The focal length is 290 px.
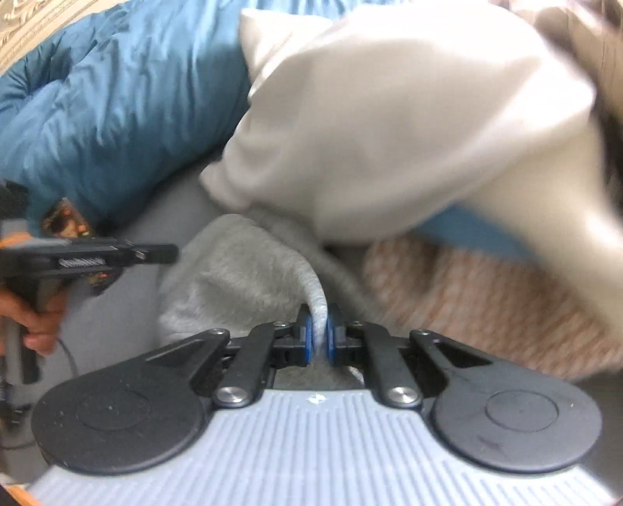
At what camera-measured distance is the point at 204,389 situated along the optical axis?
0.070 meters

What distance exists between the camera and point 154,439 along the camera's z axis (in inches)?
1.65

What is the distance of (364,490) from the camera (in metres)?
0.036

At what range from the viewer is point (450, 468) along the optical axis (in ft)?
0.125

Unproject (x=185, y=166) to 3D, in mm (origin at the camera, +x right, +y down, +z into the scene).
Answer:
(-216, -154, 425)

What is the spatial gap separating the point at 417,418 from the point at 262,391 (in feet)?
0.122

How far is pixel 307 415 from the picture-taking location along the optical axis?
5.6cm

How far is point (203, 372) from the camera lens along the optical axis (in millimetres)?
72

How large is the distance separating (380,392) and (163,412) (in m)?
0.050

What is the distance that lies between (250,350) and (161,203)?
1.394ft

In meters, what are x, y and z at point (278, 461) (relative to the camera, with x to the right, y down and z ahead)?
(-0.007, 0.036, 0.043)

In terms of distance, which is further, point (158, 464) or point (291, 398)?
point (291, 398)

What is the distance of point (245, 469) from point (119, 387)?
0.040 m

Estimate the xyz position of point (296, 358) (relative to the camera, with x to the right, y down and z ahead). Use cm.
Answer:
(-0.7, 3.5, 10.0)

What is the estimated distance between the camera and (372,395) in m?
0.065

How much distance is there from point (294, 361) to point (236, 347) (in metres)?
0.022

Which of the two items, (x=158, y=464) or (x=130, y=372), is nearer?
(x=158, y=464)

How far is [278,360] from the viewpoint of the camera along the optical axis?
3.86 inches

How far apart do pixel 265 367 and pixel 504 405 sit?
0.064 metres

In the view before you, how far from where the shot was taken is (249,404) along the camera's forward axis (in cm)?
5.9
